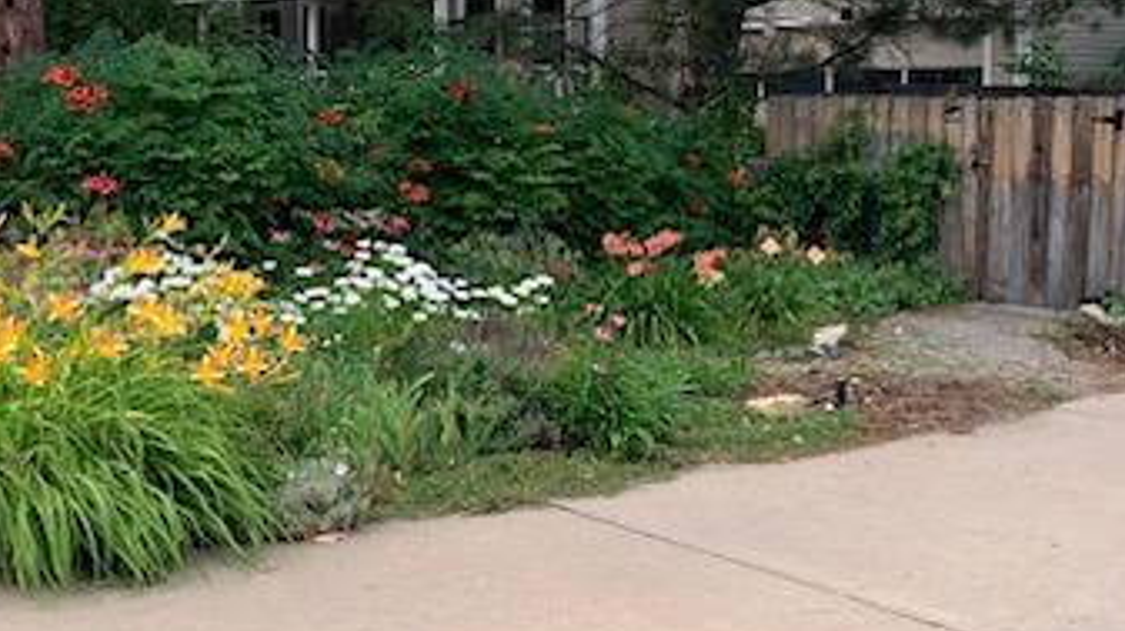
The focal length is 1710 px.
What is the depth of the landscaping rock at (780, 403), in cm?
710.2
